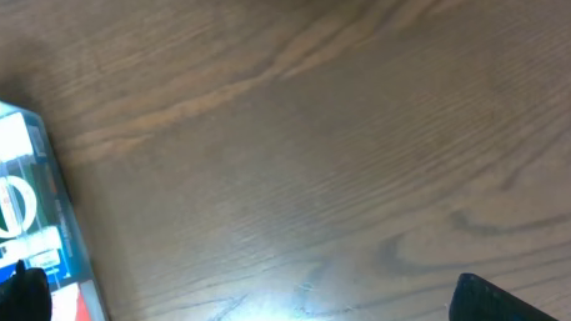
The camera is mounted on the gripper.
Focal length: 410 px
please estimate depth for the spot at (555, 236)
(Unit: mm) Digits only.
386
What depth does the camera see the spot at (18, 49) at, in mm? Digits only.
419
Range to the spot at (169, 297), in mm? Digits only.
398
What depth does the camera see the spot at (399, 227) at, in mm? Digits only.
392
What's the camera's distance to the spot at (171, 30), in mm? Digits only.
412
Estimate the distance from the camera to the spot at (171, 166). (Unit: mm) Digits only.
405
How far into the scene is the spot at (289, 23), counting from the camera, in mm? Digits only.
407
